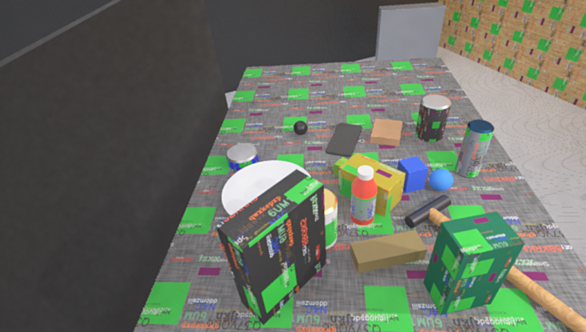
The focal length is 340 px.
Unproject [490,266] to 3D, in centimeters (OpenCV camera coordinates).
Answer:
(28.3, 14.4, 48.2)

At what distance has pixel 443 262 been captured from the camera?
0.511 metres

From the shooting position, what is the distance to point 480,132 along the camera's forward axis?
0.716m

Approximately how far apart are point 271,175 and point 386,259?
359 mm

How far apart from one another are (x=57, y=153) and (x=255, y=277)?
40.2 cm

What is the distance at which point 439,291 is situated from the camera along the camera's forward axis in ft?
1.783

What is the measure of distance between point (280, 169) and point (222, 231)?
410 millimetres

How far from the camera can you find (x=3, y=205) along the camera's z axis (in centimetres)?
47.7

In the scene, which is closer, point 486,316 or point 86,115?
point 486,316

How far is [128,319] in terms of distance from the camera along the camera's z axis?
764 millimetres

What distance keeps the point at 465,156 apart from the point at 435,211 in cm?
16.9

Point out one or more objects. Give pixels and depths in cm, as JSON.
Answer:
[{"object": "can", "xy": [474, 148], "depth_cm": 74.2}, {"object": "block", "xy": [412, 173], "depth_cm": 74.1}, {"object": "bottle", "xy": [363, 196], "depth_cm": 66.0}]

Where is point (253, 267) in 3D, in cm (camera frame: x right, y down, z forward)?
(-5.5, 14.2, 47.1)

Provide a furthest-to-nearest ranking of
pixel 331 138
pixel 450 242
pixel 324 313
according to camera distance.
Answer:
pixel 331 138 > pixel 324 313 > pixel 450 242

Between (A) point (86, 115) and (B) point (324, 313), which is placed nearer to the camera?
(B) point (324, 313)

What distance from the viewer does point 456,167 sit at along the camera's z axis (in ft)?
2.651

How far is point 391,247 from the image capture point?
62.7cm

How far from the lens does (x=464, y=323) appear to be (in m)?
0.541
